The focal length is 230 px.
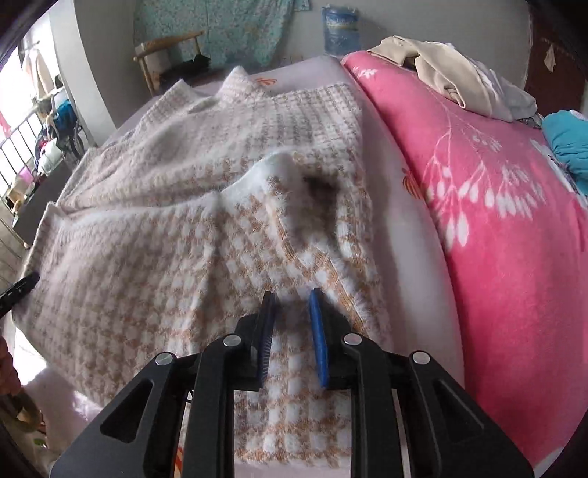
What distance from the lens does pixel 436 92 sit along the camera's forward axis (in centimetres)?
25.0

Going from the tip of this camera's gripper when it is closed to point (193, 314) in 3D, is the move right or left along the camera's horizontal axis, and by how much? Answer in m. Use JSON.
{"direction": "left", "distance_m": 0.057}

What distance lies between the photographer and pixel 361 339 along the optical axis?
7.7 centimetres

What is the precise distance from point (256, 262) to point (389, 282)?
79 mm

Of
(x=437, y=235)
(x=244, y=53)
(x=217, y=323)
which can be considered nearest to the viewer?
(x=217, y=323)

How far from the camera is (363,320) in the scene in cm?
9.7

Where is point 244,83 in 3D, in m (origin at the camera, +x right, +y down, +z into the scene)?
(-0.070, -0.239, 0.271)

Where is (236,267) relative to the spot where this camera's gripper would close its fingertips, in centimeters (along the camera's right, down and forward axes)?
(-3.4, -2.2, 0.5)

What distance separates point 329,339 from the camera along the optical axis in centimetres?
8.0

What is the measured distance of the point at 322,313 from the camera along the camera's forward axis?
95mm

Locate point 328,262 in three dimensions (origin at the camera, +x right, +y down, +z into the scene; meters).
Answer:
(0.019, 0.010, 0.116)

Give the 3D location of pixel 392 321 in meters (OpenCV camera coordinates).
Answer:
(0.055, 0.041, 0.109)

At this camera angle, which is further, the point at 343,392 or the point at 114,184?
the point at 114,184

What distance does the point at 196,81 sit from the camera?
0.857 m

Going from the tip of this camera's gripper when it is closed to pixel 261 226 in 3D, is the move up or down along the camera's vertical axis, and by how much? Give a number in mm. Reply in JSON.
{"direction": "up", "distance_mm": 47}

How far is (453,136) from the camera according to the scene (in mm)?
175

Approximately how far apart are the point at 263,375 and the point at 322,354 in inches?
0.87

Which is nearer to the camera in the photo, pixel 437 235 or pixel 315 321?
pixel 315 321

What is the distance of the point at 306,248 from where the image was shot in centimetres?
12.4

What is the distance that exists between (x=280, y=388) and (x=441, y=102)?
0.370m

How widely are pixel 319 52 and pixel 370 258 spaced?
1804 millimetres

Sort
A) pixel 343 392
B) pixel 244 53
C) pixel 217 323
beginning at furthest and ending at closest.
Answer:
1. pixel 244 53
2. pixel 217 323
3. pixel 343 392

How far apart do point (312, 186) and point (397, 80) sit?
30.1 cm

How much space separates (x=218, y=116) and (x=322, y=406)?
0.293 metres

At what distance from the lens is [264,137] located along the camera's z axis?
0.180m

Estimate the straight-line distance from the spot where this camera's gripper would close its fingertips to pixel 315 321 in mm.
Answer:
39
